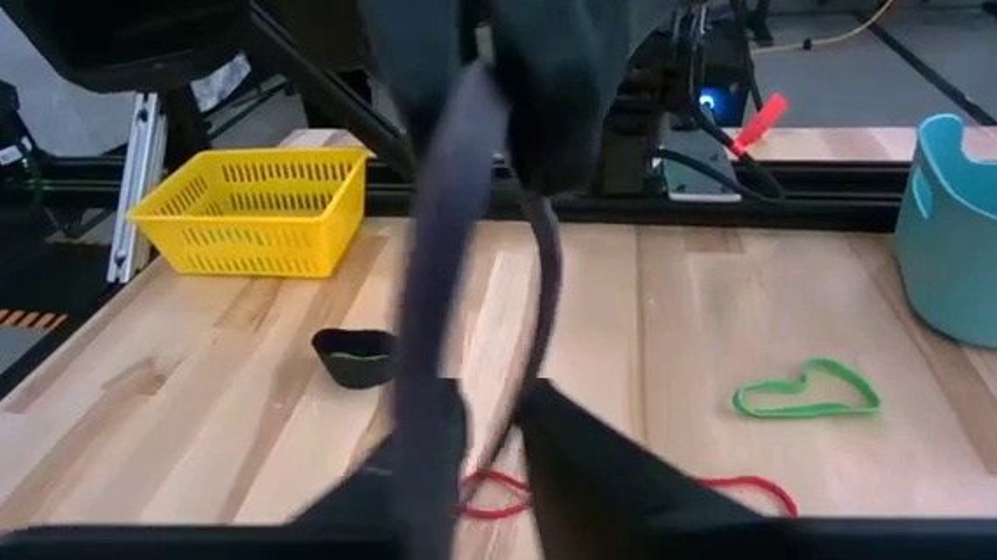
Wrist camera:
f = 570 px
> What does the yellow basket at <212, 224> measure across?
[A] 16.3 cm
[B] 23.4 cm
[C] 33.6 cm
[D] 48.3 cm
A
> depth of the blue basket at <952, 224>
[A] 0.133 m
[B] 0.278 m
B
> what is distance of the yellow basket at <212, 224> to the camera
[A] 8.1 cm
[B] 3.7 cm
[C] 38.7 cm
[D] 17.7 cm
C
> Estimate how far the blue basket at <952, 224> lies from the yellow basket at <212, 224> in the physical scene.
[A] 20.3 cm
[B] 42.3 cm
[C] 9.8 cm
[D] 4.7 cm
B
